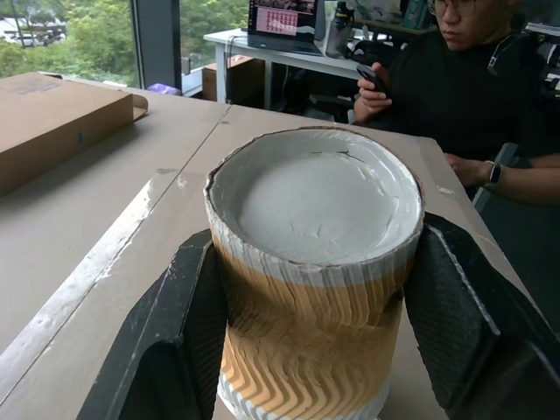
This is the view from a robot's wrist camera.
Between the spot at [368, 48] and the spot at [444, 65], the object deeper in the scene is the spot at [368, 48].
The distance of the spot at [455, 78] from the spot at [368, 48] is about 0.468 m.
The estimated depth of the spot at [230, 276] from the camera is 0.080 m.
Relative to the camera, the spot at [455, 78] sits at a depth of 0.813 m.
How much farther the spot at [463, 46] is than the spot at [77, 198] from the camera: 0.440 m.
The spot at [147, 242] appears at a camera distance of 0.317 m.
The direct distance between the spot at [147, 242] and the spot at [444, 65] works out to 0.816 m.
